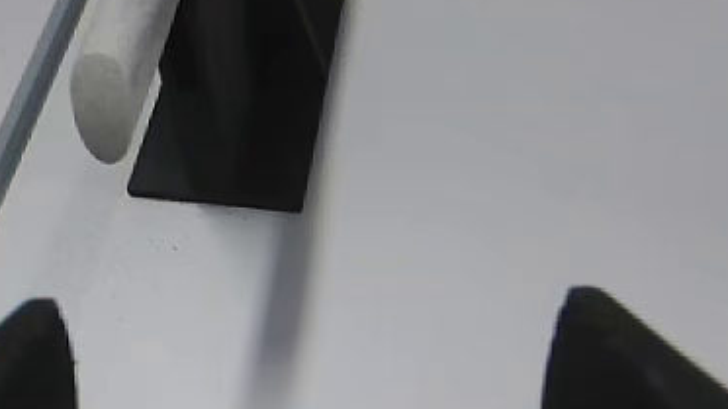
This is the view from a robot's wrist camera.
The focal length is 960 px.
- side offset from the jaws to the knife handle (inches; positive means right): -2
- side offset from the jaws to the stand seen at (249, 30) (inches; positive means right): -1
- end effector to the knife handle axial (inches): 7
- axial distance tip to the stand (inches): 12
